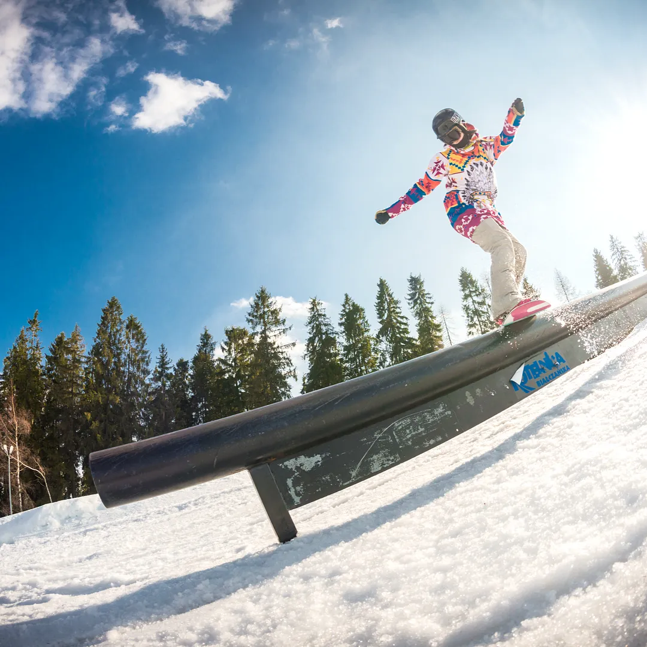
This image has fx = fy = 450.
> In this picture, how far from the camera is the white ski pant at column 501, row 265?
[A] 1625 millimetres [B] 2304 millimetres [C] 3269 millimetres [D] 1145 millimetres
C
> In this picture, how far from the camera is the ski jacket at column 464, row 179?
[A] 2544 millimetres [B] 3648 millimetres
B
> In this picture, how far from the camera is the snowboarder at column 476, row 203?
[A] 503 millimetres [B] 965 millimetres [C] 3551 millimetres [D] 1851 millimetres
C
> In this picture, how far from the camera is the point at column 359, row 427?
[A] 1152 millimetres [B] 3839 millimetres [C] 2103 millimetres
C
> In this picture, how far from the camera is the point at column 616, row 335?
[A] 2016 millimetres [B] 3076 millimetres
B
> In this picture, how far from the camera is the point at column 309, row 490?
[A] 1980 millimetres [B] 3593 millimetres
A
